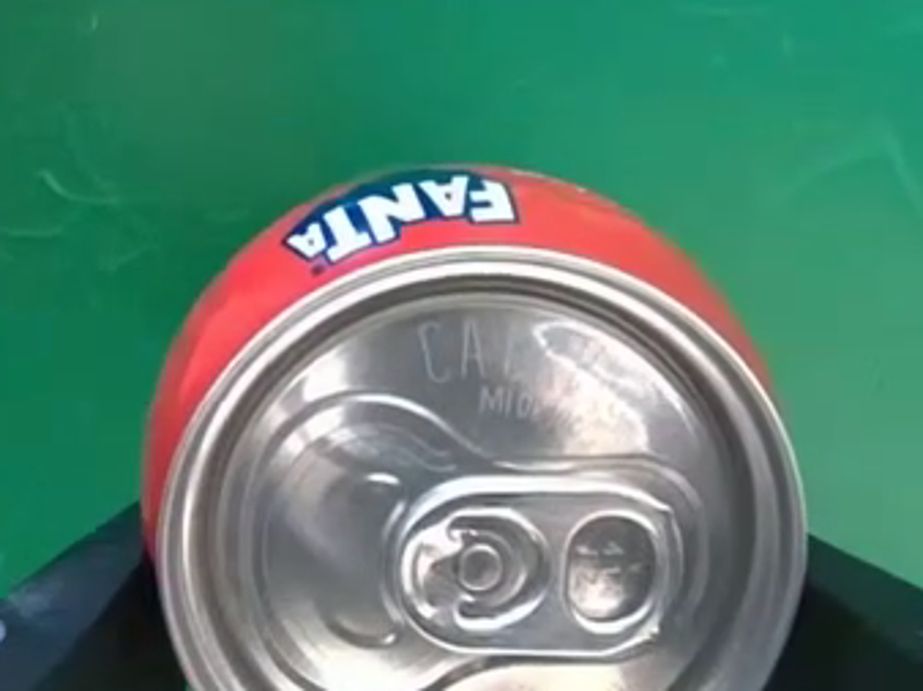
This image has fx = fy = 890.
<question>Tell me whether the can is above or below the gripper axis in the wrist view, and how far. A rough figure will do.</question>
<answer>17mm up</answer>
